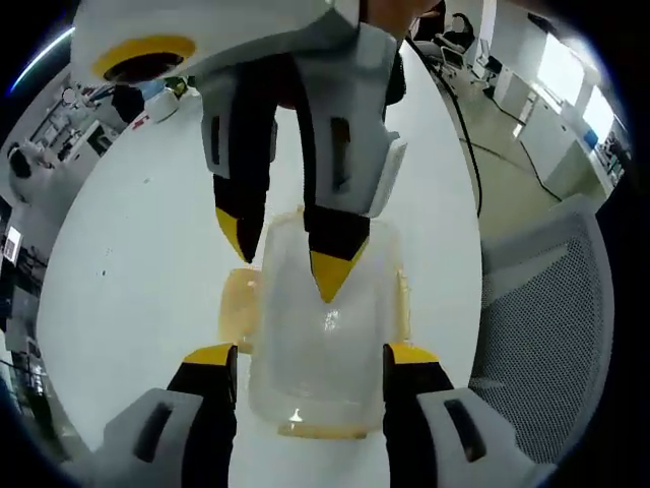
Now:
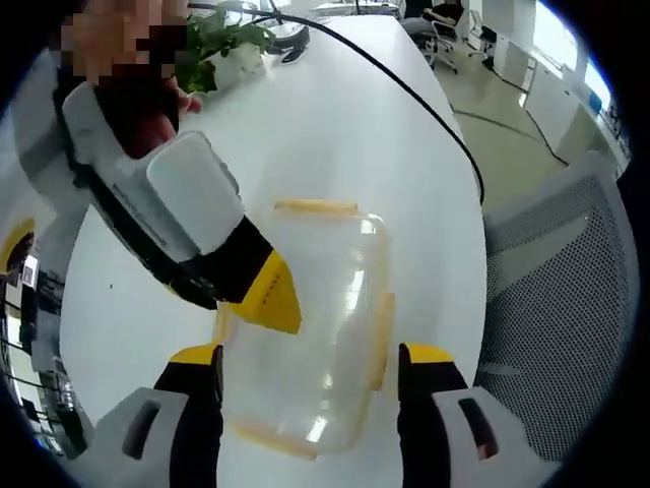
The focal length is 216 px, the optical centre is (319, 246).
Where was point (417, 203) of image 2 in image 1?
[425, 220]
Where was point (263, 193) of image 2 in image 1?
[284, 196]
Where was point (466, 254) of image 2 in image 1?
[464, 266]
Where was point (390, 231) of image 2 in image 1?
[402, 242]
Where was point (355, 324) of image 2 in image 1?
[372, 322]
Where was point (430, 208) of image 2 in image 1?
[435, 225]
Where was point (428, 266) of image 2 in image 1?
[432, 274]
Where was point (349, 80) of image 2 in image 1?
hidden
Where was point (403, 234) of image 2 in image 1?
[413, 245]
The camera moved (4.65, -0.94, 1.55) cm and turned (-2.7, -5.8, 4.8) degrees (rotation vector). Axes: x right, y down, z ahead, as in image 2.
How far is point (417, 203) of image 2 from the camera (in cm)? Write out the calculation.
Match in image 1: (425, 220)
Lens distortion: too large to triangulate
Depth by eye: about 21.8 cm
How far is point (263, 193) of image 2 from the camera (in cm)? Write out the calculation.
Match in image 1: (284, 196)
Lens distortion: small
Without the rotation = (284, 196) rotated by (2.7, 5.8, -4.8) degrees = (301, 188)
Shift in x = 301 - 263 = 38 px
Pixels from centre = 301 - 319 = -18 px
Depth = (focal length * move right - pixels from centre * move ahead) / shift = (216 * 4.65 - (-18) * 1.55) / 38 = (1004.4 - (-27.9)) / 38 = 1032.3 / 38 = 27.2 cm
